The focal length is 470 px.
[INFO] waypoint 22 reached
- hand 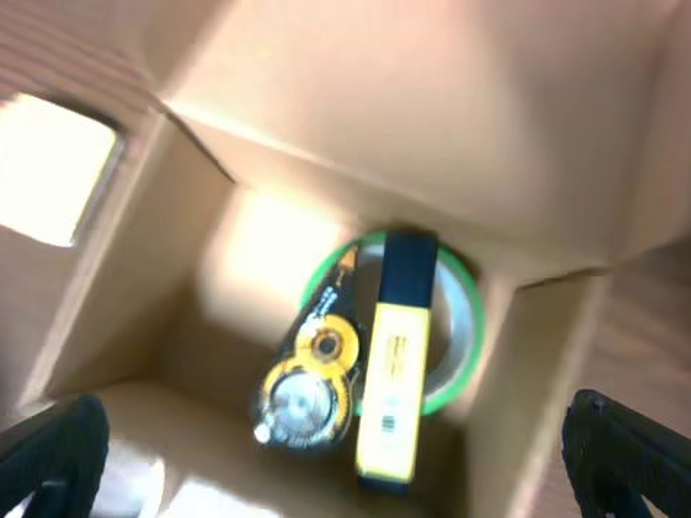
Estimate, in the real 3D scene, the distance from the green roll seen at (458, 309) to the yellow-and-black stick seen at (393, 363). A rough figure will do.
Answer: 4 centimeters
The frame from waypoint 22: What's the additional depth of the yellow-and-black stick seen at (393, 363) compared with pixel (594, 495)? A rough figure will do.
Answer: 13 centimeters
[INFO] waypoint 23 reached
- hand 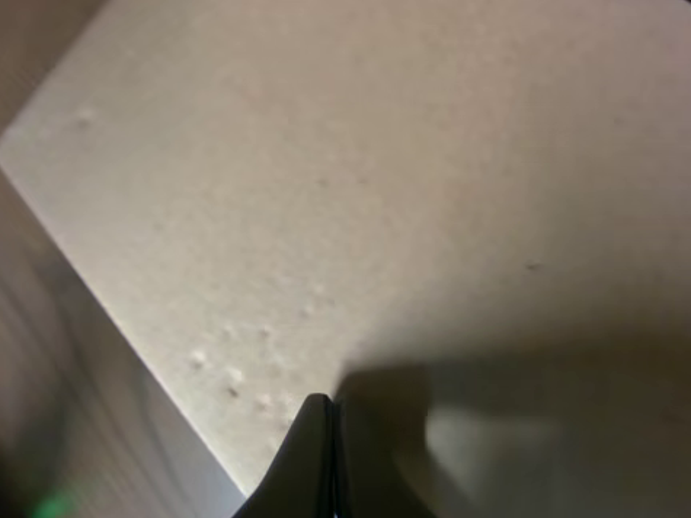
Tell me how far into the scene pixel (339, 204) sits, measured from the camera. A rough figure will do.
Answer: 10 centimeters
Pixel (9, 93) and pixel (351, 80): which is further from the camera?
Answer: pixel (9, 93)
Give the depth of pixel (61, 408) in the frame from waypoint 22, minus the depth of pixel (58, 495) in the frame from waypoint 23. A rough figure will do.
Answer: -21 centimeters
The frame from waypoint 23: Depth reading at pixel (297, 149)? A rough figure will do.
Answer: 11 centimeters
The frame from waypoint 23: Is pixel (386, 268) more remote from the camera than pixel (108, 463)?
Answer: no
